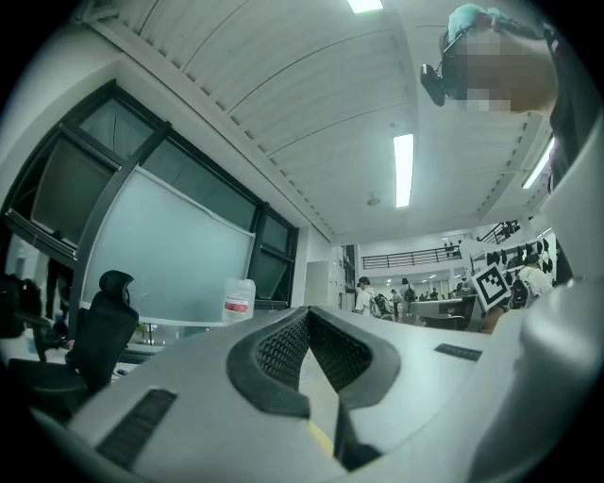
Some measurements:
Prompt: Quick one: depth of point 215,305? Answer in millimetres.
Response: Approx. 1361mm.

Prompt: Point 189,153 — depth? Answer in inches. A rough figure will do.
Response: Approx. 50in.

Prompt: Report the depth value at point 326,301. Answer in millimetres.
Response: Approx. 2099mm.

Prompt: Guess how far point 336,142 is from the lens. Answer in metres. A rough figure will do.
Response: Approx. 1.51m.

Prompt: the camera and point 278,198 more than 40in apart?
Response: Yes.

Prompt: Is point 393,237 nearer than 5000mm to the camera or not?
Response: Yes.

